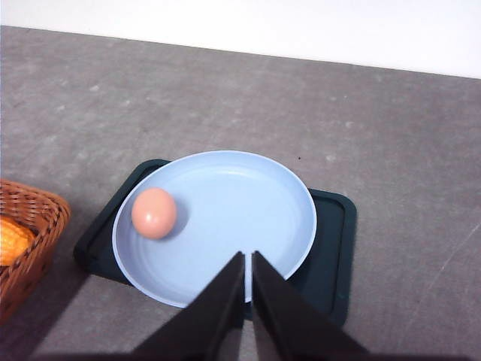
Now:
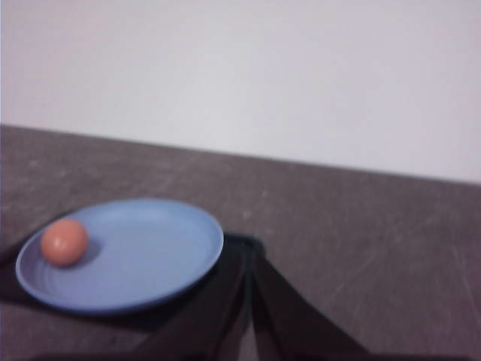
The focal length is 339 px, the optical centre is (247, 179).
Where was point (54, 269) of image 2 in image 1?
[147, 241]
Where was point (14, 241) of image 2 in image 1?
[102, 201]
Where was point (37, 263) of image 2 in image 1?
[131, 234]
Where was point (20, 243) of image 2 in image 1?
[108, 205]
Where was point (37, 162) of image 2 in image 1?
[98, 87]
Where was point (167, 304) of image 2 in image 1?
hidden
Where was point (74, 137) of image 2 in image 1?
[127, 45]
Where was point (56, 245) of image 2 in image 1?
[148, 220]
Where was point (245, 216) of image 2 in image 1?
[330, 161]
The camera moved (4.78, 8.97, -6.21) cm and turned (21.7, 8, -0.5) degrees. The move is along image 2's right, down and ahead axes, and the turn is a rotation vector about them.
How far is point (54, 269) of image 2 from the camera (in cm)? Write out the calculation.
Match in image 1: (147, 241)
Lens distortion: small
With the camera's turn undone = (147, 241) rotated by (-21.7, -8, 0.5) degrees = (69, 399)
Shift in y = 399 - 269 = 130 px
Pixels from centre = 399 - 179 = 220 px
Depth = (focal length · move down - pixels from centre · move ahead) / shift = (339 · 8.97 - 220 · (-6.21)) / 130 = (3040.83 - (-1366.2)) / 130 = 4407.03 / 130 = 33.9 cm
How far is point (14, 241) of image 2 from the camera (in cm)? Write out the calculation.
Match in image 1: (102, 201)
Lens distortion: small
With the camera's turn undone = (102, 201) rotated by (-21.7, -8, 0.5) degrees = (21, 346)
Shift in y = 346 - 241 = 105 px
Pixels from centre = 346 - 179 = 167 px
Depth = (focal length · move down - pixels from centre · move ahead) / shift = (339 · 8.97 - 167 · (-6.21)) / 105 = (3040.83 - (-1037.07)) / 105 = 4077.9 / 105 = 38.8 cm
